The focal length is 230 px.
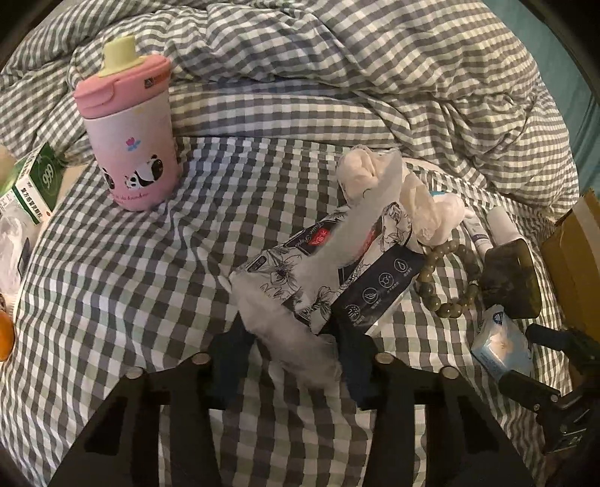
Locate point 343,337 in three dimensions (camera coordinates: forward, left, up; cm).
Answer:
(9.3, -2.2, -3.5)

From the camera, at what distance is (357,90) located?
0.667 ft

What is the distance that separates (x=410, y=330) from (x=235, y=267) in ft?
0.413

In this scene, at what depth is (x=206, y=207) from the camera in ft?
0.617

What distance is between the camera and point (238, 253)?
6.20 inches

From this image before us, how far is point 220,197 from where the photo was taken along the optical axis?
0.195 metres

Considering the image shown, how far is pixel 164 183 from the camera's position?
0.610ft

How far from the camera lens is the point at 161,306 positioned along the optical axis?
124 millimetres

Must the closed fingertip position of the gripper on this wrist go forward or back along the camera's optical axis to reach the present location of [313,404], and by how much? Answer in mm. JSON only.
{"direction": "back", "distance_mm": 26}

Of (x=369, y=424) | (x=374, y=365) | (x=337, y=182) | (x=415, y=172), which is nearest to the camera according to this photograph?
(x=374, y=365)

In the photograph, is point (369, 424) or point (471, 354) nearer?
point (369, 424)

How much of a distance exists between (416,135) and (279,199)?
217mm

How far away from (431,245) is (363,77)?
185mm

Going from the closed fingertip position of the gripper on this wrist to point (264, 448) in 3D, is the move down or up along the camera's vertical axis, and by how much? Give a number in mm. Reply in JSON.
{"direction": "down", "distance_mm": 66}

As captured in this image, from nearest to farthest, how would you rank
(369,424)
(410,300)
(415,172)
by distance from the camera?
(369,424), (410,300), (415,172)

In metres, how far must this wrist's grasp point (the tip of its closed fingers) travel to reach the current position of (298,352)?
0.029

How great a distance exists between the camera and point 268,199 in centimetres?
19.2

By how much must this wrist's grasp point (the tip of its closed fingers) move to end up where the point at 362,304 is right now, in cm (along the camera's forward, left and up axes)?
(-0.4, -4.1, 0.8)

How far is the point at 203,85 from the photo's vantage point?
7.62 inches

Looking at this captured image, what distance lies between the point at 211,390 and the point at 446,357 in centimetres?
15.1

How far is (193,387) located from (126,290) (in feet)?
0.338

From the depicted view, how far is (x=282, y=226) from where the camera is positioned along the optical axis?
0.176m

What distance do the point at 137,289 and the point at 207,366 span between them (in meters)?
0.090

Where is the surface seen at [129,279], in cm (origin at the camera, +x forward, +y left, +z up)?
(13.1, 11.2, -1.6)

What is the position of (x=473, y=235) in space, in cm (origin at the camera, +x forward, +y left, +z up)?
(19.2, -19.7, 2.3)

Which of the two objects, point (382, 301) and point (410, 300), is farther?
point (410, 300)
